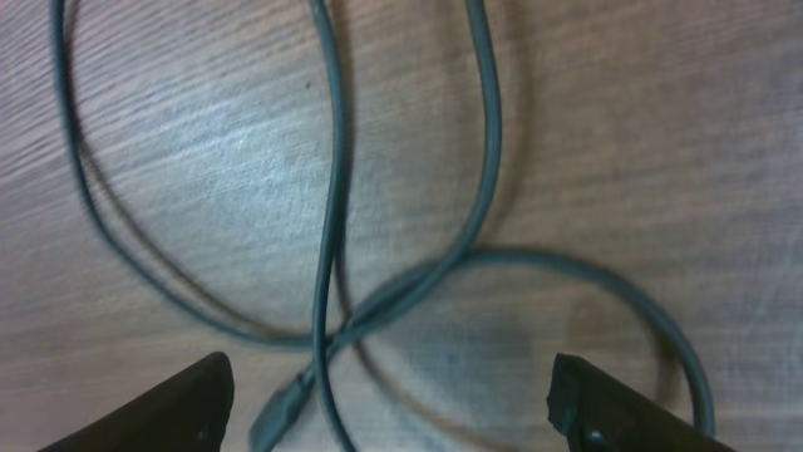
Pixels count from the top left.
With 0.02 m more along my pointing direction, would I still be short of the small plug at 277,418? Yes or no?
yes

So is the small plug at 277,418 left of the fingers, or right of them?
left

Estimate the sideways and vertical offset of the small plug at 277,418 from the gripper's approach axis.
0.043 m left, 0.053 m down

